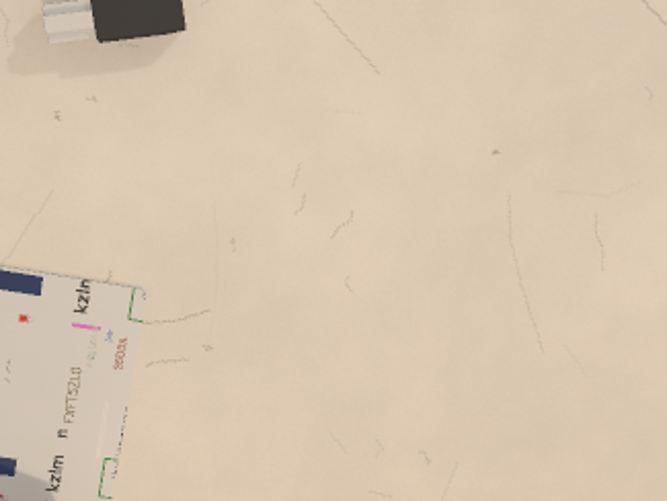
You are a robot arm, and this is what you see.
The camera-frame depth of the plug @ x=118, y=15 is 32.2 centimeters.
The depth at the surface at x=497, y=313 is 37.9 centimeters.
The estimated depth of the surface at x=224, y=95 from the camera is 34.5 centimeters.
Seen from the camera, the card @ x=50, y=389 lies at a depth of 36.1 centimeters.
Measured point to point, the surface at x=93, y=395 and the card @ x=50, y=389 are 1.5 centimeters apart.
